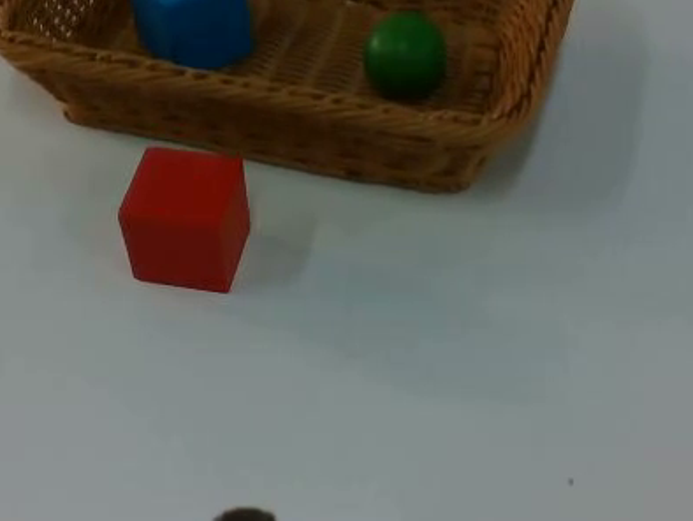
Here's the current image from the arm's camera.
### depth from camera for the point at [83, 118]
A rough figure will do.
The point at [83, 118] sits about 0.59m away.

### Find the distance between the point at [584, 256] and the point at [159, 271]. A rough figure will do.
Roughly 0.21m.

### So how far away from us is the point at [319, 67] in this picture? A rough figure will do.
Its depth is about 0.61m.

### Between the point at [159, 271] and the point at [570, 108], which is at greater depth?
Probably the point at [570, 108].

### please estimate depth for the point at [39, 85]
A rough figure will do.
Estimated at 0.63m.

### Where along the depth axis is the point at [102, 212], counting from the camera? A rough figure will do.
Maybe 0.55m.

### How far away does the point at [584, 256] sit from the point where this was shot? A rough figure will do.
The point at [584, 256] sits about 0.53m away.

